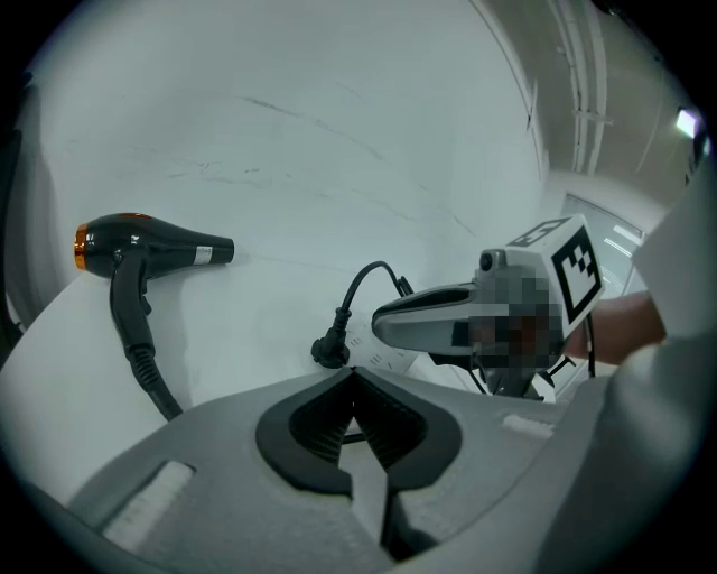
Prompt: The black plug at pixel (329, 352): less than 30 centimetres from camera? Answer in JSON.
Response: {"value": true}

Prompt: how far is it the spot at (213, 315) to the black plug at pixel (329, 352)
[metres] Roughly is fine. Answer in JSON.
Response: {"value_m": 0.15}

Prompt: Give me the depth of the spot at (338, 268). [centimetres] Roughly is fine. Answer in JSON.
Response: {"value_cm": 46}

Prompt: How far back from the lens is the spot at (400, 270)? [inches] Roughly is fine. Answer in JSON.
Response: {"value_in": 23}

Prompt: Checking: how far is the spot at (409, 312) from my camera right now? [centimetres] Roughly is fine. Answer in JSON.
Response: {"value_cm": 13}

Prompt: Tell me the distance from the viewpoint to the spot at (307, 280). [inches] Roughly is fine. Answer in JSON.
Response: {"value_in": 13}

